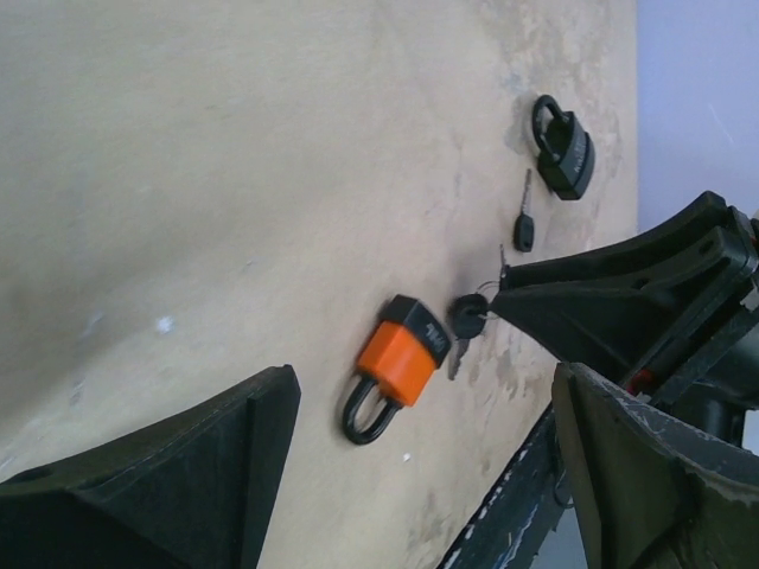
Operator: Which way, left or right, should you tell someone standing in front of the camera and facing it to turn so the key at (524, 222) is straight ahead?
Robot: Left
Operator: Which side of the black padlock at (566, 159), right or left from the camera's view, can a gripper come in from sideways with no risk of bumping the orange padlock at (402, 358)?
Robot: Right
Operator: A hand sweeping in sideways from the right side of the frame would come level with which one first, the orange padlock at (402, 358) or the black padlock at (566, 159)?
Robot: The black padlock
